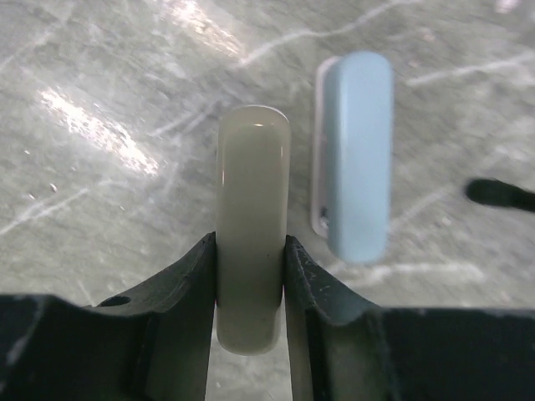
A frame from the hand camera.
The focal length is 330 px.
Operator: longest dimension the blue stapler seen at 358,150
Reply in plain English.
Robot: About 10.3 cm, I think.
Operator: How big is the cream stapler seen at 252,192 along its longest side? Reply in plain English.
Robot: Looks like 10.2 cm.
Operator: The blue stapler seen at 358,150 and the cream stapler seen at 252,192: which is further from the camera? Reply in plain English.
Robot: The blue stapler is further.
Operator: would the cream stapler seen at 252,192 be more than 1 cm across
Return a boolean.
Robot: True
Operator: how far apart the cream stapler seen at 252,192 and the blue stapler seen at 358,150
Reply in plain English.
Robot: Close to 6.3 cm.
